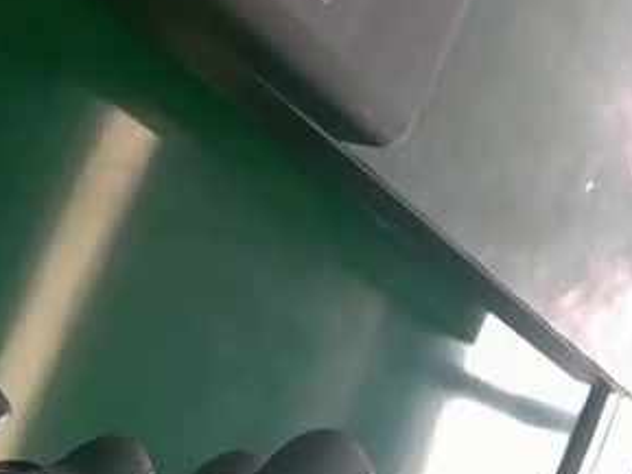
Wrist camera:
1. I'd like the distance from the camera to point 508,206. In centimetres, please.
approximately 43.7 centimetres
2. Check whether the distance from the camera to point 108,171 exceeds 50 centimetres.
no
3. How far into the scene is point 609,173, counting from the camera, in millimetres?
approximately 498 millimetres
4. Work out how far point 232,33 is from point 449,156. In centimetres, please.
approximately 15.3 centimetres
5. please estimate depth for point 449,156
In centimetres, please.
approximately 39.5 centimetres
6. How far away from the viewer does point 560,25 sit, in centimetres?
approximately 43.7 centimetres
